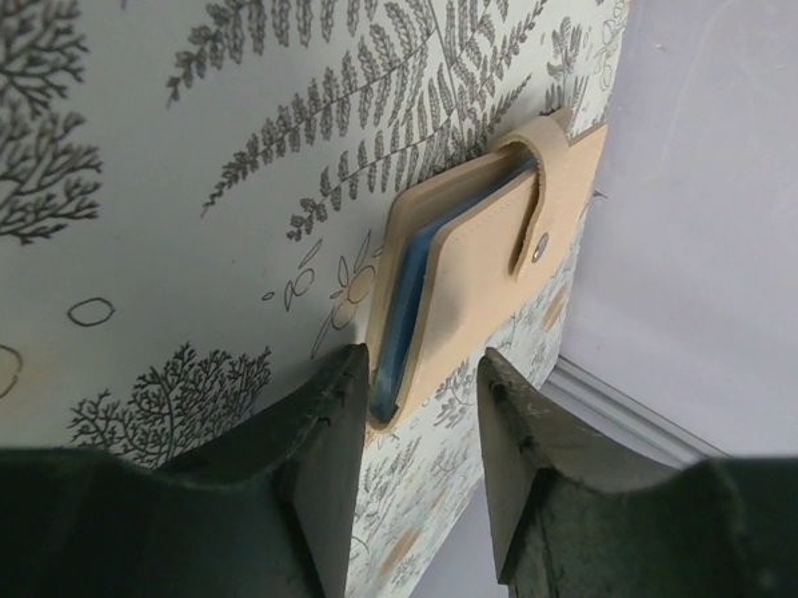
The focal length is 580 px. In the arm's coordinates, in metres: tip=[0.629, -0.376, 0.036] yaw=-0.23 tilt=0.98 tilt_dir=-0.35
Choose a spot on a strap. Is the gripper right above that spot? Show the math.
Strap: at (539, 134)
Where the gripper would land: (418, 356)
Offset right in the image ≈ 0.060 m
Offset up in the image ≈ 0.029 m
Image right, in the arm's axes = (cos(yaw), sin(yaw)) = (cos(-0.23), sin(-0.23)) = (0.974, -0.228)
Image up, in the arm's axes = (-sin(yaw), cos(yaw)) = (0.228, 0.974)
Move = offset right × image right + offset up × image up = 0.060 × (0.974, -0.228) + 0.029 × (0.228, 0.974) = (0.065, 0.015) m
Goal = tip + move = (0.629, -0.376) + (0.065, 0.015) = (0.694, -0.361) m
Distance to move = √(0.065² + 0.015²) = 0.067 m
Lined up (within 0.02 m)? 0.067 ≥ 0.02, so no
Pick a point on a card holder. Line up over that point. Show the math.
Card holder: at (501, 244)
Where the gripper would land: (418, 356)
Offset right in the image ≈ 0.034 m
Offset up in the image ≈ 0.012 m
Image right, in the arm's axes = (cos(yaw), sin(yaw)) = (cos(-0.23), sin(-0.23)) = (0.974, -0.228)
Image up, in the arm's axes = (-sin(yaw), cos(yaw)) = (0.228, 0.974)
Move = offset right × image right + offset up × image up = 0.034 × (0.974, -0.228) + 0.012 × (0.228, 0.974) = (0.036, 0.004) m
Goal = tip + move = (0.629, -0.376) + (0.036, 0.004) = (0.665, -0.372) m
Distance to move = √(0.036² + 0.004²) = 0.036 m
Lined up already (within 0.02 m)? 0.036 ≥ 0.02, so no
